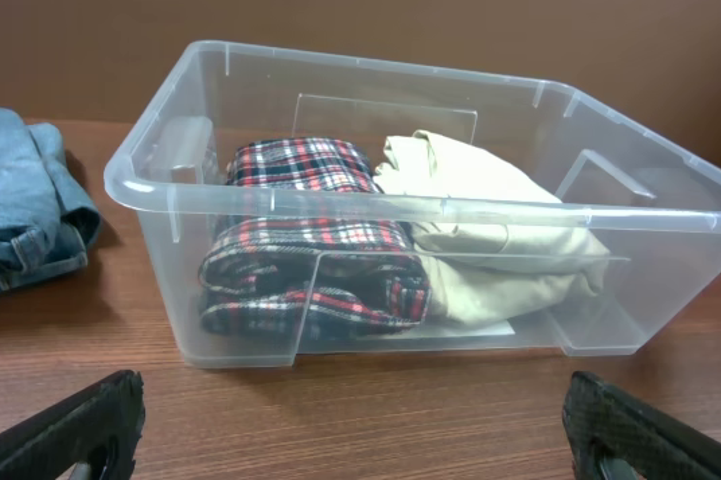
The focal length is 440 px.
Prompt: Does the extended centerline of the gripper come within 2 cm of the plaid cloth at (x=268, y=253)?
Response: no

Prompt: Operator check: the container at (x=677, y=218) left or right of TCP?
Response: right

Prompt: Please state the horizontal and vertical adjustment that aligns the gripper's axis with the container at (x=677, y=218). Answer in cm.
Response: right 17.3 cm, then down 2.1 cm

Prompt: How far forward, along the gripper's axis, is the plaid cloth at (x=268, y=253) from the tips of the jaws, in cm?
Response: ~11.9 cm

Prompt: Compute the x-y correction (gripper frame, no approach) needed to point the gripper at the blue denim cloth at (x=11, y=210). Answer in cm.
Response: left 21.5 cm, then down 3.0 cm

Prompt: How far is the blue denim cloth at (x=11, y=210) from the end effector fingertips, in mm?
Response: ~281 mm

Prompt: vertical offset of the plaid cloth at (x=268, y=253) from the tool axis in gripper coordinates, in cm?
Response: down 2.9 cm

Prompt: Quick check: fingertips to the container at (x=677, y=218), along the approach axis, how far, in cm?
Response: ~14.4 cm

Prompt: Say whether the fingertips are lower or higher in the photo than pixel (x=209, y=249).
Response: lower

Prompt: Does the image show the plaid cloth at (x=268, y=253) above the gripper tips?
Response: yes

